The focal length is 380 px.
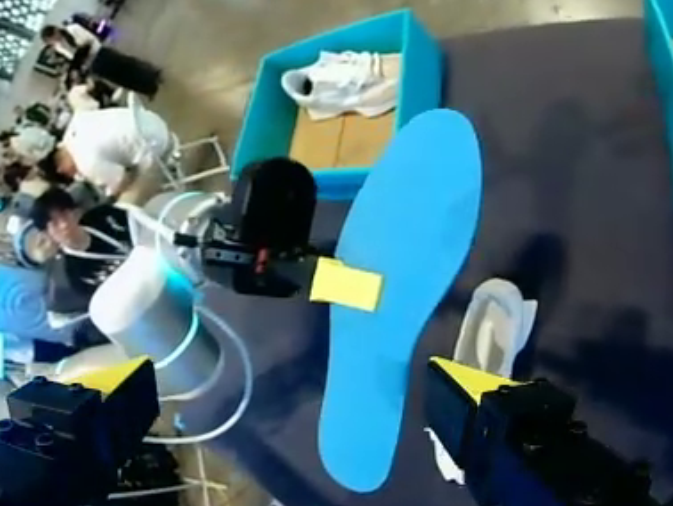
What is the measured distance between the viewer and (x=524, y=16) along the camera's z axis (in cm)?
128.7

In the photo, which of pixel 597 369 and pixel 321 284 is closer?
pixel 321 284

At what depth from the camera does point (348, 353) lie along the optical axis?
0.766 ft

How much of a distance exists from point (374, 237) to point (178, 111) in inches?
135.46

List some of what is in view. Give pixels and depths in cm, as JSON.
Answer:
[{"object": "shoe", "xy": [492, 319], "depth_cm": 48.3}, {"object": "insole", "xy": [410, 262], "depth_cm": 21.0}]

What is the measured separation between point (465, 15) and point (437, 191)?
5.812 ft

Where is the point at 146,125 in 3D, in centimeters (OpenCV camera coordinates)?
(-109.7, -74.0, 189.6)

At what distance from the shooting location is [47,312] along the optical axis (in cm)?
227.0

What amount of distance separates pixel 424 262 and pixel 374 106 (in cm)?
54.6

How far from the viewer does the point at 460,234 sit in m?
0.196

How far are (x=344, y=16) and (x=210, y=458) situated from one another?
2.841m

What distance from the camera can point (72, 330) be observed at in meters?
2.530

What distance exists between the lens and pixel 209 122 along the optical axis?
266.7cm

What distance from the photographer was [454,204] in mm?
201

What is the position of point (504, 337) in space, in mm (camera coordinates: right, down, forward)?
(229, 116, 464)

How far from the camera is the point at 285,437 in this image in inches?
27.28

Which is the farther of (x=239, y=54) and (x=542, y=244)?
(x=239, y=54)

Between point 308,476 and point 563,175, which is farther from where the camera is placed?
point 308,476
